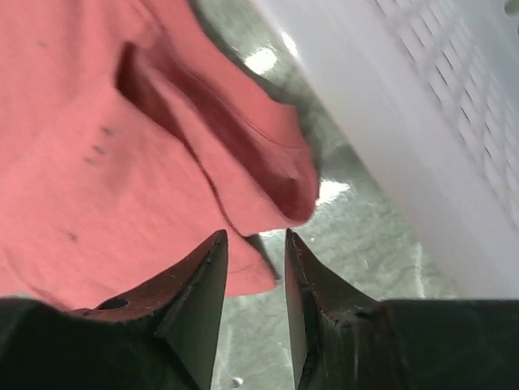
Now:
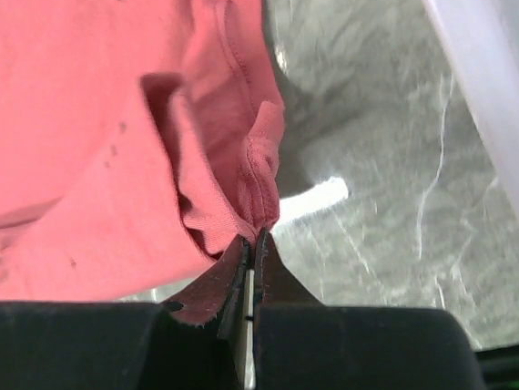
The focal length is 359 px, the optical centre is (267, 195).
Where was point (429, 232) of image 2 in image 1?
[432, 285]
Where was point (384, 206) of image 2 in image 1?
[375, 260]
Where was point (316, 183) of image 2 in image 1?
hidden
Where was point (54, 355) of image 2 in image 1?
on the gripper
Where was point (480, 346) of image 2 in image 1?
out of view
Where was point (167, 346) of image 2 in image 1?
on the gripper
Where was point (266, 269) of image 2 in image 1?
on the gripper
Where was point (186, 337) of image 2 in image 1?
on the gripper
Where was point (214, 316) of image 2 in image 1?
on the gripper
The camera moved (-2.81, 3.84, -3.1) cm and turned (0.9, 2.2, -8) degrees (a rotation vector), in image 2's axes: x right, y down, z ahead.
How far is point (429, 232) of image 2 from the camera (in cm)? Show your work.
Match in image 1: (432, 285)
Lens distortion: small
With the camera's turn undone = (432, 285) rotated by (-0.9, -2.2, 8) degrees = (402, 310)
Parallax in y = 310 - 232 = 78 px
Pixels from centre = 310 - 195 = 115 px
Depth = (focal length × move down - pixels from centre × move ahead) / parallax = (359 × 3.84 - 115 × (-3.1)) / 78 = (1378.56 - (-356.5)) / 78 = 1735.06 / 78 = 22.2 cm
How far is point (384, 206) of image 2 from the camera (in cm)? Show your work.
Match in image 1: (375, 260)
Lens distortion: small
With the camera's turn undone = (375, 260) rotated by (-0.9, -2.2, 8) degrees = (350, 278)
Parallax in y = 278 - 206 = 72 px
Pixels from centre = 278 - 195 = 83 px
Depth = (focal length × move down - pixels from centre × move ahead) / parallax = (359 × 3.84 - 83 × (-3.1)) / 72 = (1378.56 - (-257.3)) / 72 = 1635.86 / 72 = 22.7 cm
